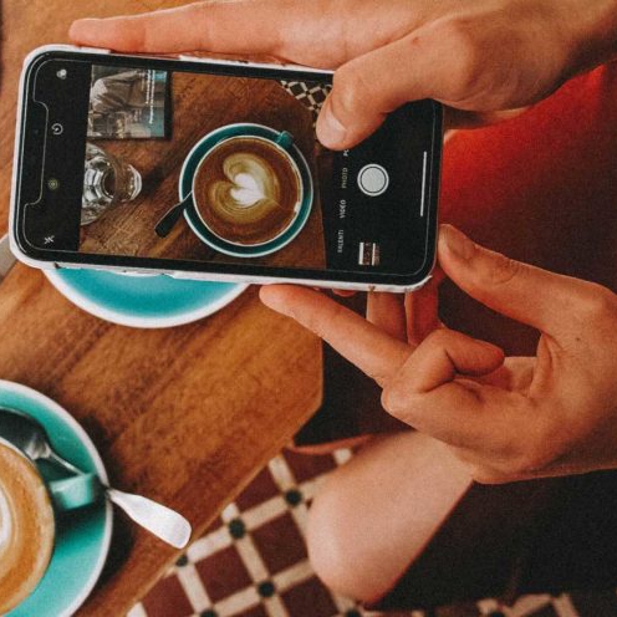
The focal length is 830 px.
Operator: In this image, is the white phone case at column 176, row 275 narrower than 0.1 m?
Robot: Yes.
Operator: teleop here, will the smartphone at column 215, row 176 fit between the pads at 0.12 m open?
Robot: Yes.
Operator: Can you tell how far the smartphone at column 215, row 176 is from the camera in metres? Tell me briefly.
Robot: 0.328 m, roughly.
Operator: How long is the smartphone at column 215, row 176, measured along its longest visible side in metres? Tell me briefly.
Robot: Roughly 0.167 m at its longest.
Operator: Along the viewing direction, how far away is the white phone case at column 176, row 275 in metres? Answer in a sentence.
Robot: Its depth is about 0.325 m.
